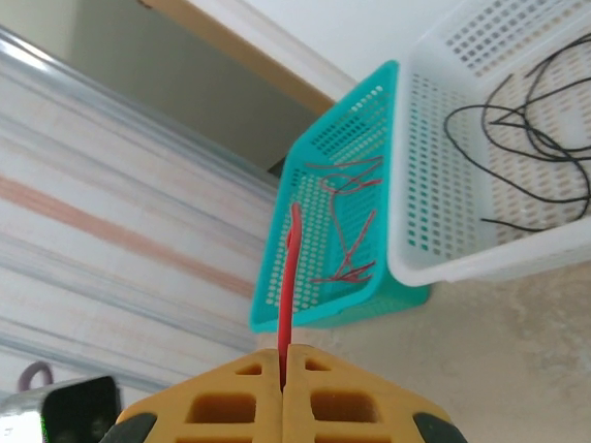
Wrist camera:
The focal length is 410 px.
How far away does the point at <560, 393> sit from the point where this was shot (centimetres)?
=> 31.2 centimetres
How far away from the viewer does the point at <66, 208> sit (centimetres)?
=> 70.0 centimetres
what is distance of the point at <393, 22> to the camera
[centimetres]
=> 64.0 centimetres
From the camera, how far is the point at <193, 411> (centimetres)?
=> 6.7 centimetres
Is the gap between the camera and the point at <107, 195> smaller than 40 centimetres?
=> Nope
